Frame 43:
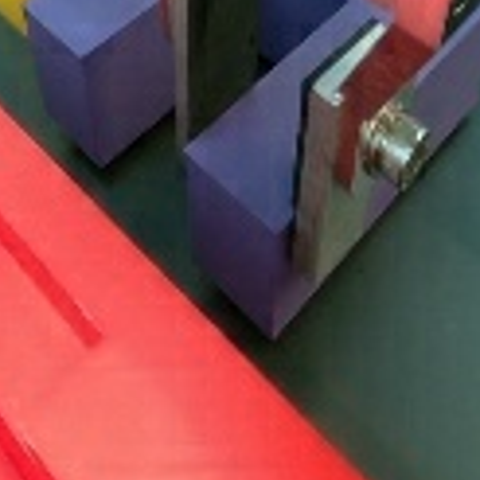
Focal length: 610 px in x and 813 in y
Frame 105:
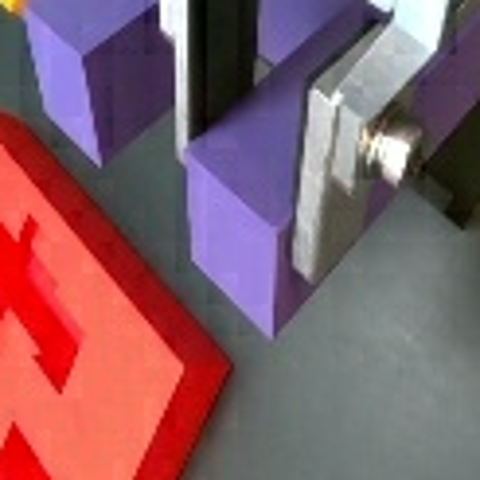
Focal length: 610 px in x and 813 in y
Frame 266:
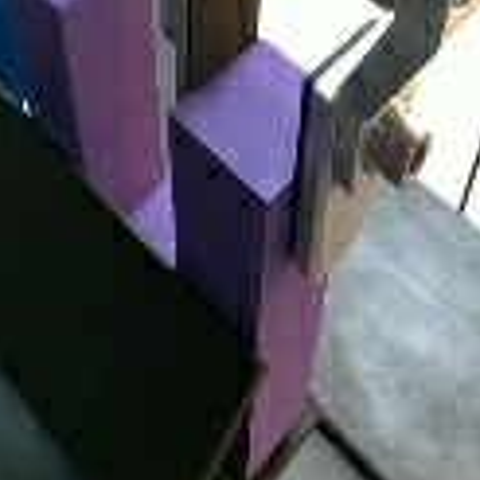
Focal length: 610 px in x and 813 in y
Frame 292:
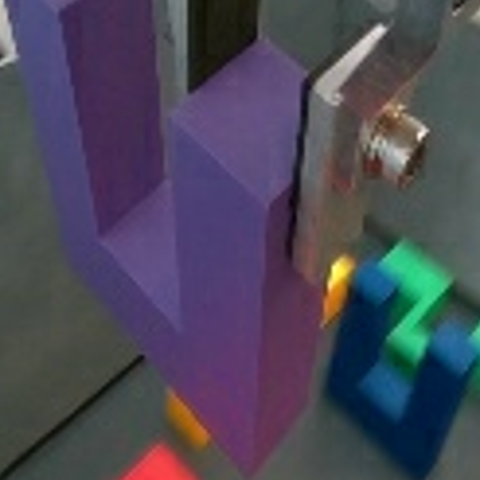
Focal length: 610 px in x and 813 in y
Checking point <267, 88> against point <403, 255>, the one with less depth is point <267, 88>.
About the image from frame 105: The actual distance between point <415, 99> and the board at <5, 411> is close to twelve inches.
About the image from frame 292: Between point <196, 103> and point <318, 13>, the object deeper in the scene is point <318, 13>.
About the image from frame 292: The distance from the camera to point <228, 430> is seven inches.
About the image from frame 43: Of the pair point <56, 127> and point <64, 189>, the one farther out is point <56, 127>.
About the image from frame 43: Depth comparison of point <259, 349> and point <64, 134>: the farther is point <64, 134>.
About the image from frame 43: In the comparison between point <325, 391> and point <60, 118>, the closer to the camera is point <325, 391>.
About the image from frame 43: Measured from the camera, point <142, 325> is four inches away.
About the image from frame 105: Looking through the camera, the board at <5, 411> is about fifteen inches away.
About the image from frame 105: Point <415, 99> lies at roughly seven inches from the camera.
